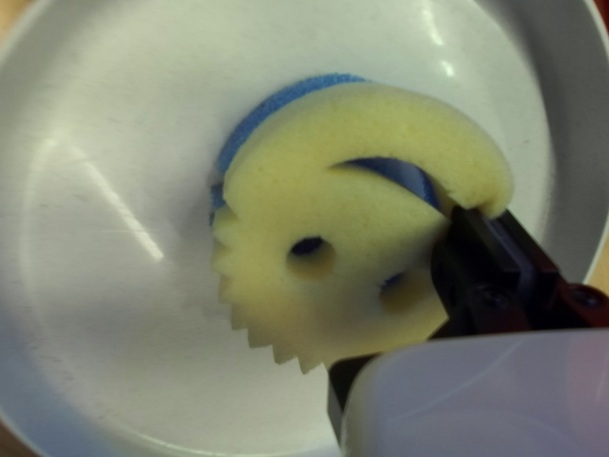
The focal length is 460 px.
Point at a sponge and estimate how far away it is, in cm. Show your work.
Pixel: (363, 208)
Edge pixels: (275, 356), (417, 93)
Apparent span = sqrt((417 - 275)**2 + (356 - 93)**2) = 299 px
Real span ~ 9.8 cm
Distance = focal length * real span / apparent span = 460 * 9.8 / 299 = 15.1 cm
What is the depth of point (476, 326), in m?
0.102
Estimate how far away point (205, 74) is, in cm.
14.9
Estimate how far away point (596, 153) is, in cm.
19.0
